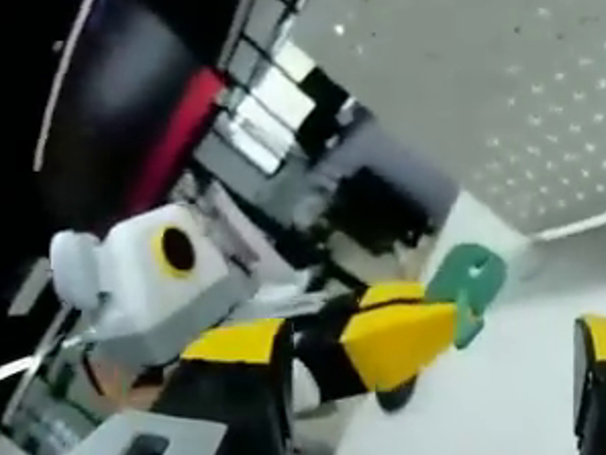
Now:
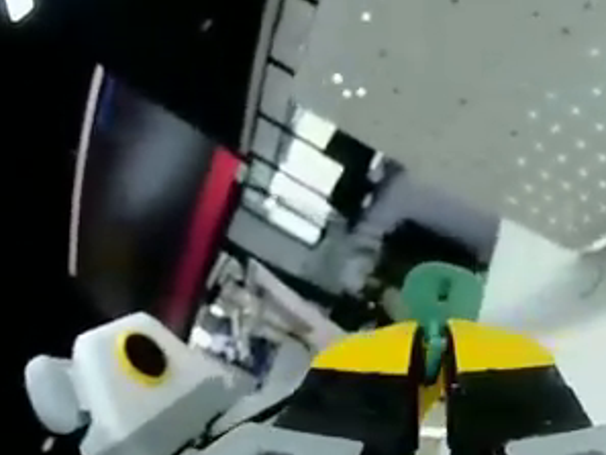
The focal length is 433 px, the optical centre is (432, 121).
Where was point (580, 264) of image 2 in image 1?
[528, 250]
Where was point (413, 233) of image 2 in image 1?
[369, 181]
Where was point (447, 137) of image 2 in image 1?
[429, 105]
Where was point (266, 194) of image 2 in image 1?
[232, 116]
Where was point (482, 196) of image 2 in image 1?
[449, 165]
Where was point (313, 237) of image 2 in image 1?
[271, 167]
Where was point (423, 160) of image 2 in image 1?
[402, 120]
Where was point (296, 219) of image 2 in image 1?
[258, 146]
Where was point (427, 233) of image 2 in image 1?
[383, 184]
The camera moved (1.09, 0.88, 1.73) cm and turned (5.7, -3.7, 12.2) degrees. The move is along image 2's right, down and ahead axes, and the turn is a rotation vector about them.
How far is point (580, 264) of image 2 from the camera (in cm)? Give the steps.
Same point in image 1: (528, 250)
Lens distortion: too large to triangulate
Estimated depth ≈ 46.5 cm
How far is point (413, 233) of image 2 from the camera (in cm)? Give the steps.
Same point in image 1: (369, 181)
Lens distortion: small
Without the rotation = (369, 181) rotated by (-5.7, 3.7, -12.2) degrees = (415, 234)
Disparity in x = 415 - 413 = 2 px, too small to triangulate
Estimated depth ≈ 269.7 cm
